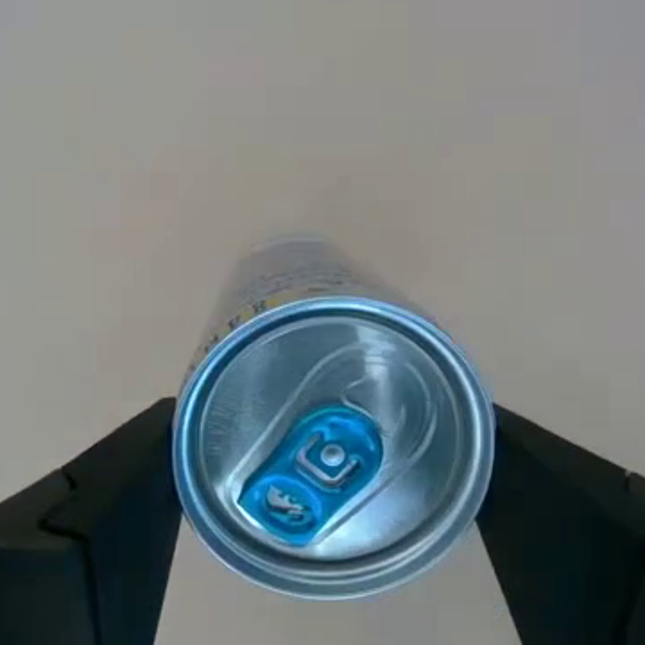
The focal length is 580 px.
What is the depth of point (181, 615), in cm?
26.1
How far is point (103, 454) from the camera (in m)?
0.079
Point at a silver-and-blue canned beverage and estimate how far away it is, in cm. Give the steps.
Pixel: (334, 423)
Opposite edges: (201, 348), (457, 535)
Size in the image = sqrt((457 - 201)**2 + (535 - 348)**2) = 317 px
True size ~ 5.2 cm
Depth = focal length * true size / size in the image = 580 * 5.2 / 317 = 9.5 cm
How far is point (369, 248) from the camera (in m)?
0.239
